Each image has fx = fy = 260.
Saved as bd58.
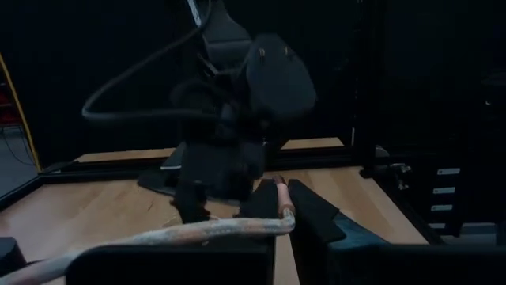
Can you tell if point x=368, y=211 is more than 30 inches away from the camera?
Nope
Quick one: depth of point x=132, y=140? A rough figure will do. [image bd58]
45 inches
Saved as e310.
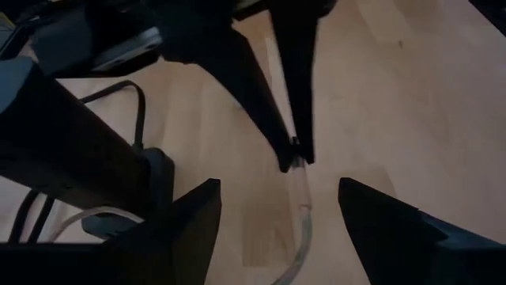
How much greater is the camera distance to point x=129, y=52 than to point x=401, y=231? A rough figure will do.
2 inches
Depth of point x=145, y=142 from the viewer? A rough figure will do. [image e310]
12 inches
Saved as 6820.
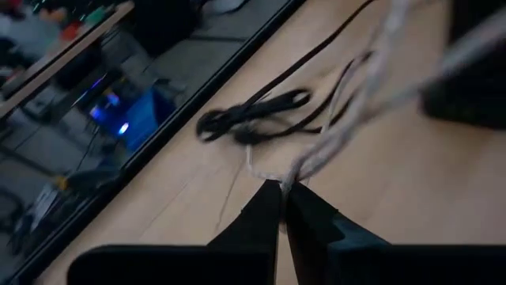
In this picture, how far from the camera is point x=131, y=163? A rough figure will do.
15 inches
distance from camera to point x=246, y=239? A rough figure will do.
2 inches
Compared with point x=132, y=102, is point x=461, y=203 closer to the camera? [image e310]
Yep
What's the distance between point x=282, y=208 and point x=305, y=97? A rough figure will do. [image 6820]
9 inches
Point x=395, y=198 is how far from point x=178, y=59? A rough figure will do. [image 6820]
123 inches
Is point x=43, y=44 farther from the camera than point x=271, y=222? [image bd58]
Yep
